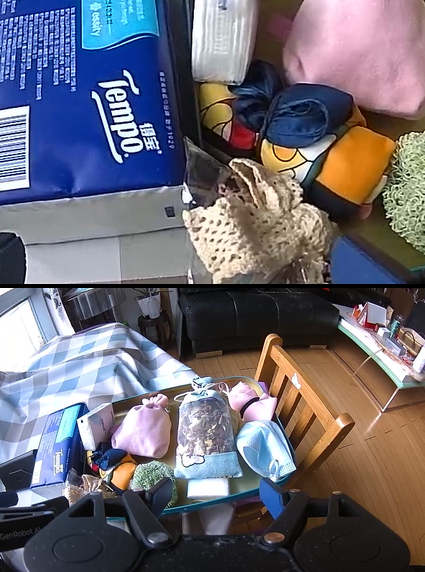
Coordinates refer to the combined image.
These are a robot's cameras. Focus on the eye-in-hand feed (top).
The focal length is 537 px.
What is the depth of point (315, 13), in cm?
27.1
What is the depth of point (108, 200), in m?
0.214
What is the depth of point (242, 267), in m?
0.178
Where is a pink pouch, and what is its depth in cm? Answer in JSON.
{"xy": [363, 47], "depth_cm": 25.2}
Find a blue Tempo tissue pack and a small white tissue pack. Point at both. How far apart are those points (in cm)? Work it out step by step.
Blue Tempo tissue pack: pixel (76, 79), depth ≈ 23.3 cm
Small white tissue pack: pixel (227, 15), depth ≈ 23.7 cm
Offset in the image plane ≈ 7.3 cm
Depth offset = 23.7 − 23.3 = 0.4 cm
Total distance = √(offset in the image plane² + depth offset²) = √(7.3² + 0.4²) = 7.3 cm
